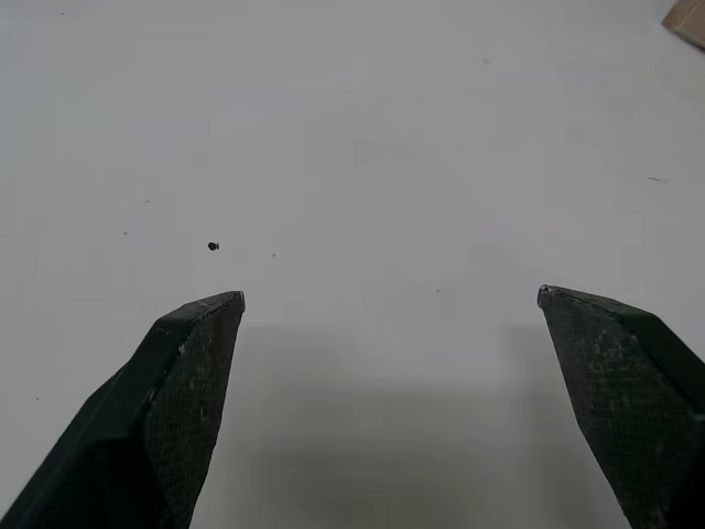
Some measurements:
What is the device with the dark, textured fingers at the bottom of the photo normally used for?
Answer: It is normally used for gripping objects so they can be picked up and moved.
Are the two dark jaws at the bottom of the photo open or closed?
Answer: Open, with nothing between them
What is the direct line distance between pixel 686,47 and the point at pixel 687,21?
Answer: roughly 1.5 centimeters
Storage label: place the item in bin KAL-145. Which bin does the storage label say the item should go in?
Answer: The item should go in bin KAL-145.
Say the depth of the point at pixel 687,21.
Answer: Its depth is about 22.3 centimeters.
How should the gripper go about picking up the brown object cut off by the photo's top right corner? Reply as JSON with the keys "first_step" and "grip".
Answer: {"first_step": "move the camera until the whole object is in view", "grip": "close gently, since its material and weight are unclear"}
